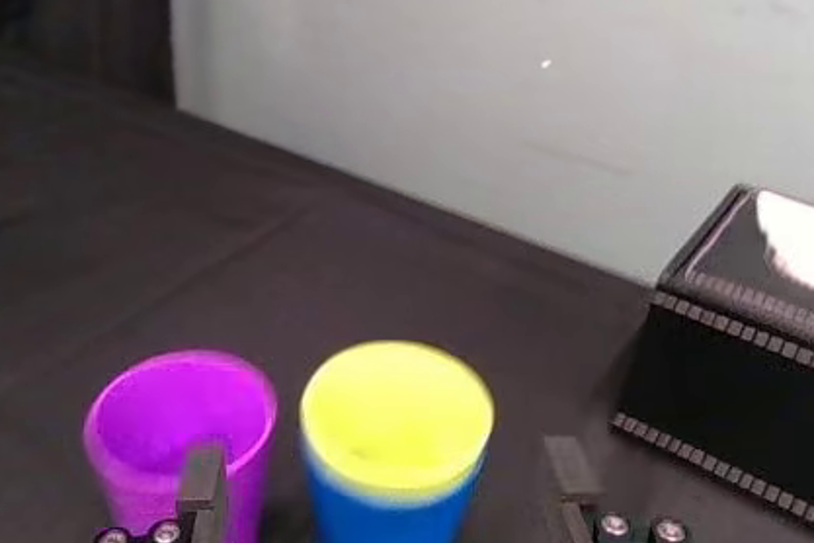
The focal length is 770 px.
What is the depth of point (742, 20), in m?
0.634
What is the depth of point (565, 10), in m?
0.725
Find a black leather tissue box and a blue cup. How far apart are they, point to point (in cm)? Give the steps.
Black leather tissue box: pixel (801, 391), depth ≈ 31.1 cm
Blue cup: pixel (397, 415), depth ≈ 28.9 cm
Gap across the image ≈ 16.7 cm
Depth gap = 31.1 − 28.9 = 2.2 cm
Total distance = √(gap across the image² + depth gap²) = √(16.7² + 2.2²) = 16.8 cm
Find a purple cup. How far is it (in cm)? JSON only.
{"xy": [176, 401], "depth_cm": 29.9}
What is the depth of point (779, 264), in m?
0.346
